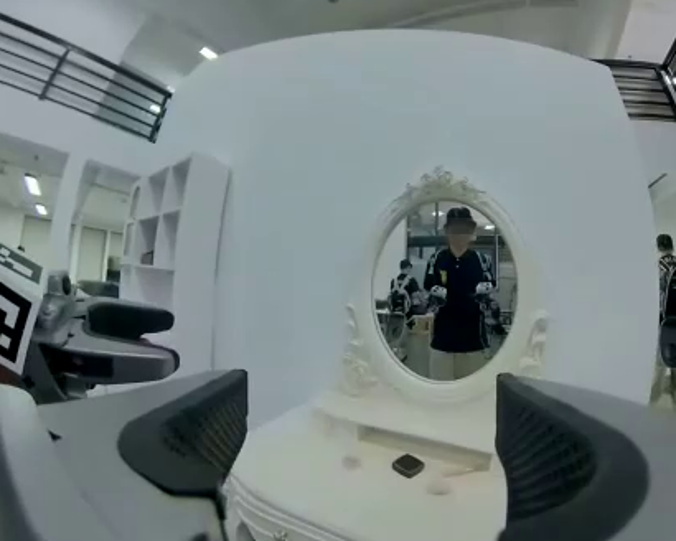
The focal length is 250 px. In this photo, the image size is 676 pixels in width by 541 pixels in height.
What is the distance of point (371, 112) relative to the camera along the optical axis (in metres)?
0.92

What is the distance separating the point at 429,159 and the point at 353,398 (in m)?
0.86

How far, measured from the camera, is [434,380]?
2.357ft

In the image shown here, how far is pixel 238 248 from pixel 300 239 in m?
0.45

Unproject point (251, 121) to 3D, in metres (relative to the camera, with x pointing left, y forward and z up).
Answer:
(0.556, 1.368, 0.912)

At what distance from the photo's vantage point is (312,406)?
79.5cm

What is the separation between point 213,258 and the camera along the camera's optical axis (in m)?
1.38

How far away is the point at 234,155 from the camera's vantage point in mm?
1419

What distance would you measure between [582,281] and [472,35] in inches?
41.36

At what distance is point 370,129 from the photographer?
91.4 cm

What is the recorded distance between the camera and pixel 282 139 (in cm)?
119.0

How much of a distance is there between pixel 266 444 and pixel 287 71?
1811 millimetres

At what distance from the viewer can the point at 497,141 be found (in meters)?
0.66

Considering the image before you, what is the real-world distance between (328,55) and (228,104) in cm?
90.6

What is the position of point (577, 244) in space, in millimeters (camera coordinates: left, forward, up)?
(-686, 526, 63)

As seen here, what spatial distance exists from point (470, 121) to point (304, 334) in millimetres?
1039

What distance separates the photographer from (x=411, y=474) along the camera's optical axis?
52.0 cm

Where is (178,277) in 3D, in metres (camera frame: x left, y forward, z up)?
(0.832, 1.210, -0.047)

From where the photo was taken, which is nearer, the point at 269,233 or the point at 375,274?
the point at 375,274

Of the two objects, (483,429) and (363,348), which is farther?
(363,348)

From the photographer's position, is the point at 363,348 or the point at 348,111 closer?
the point at 363,348
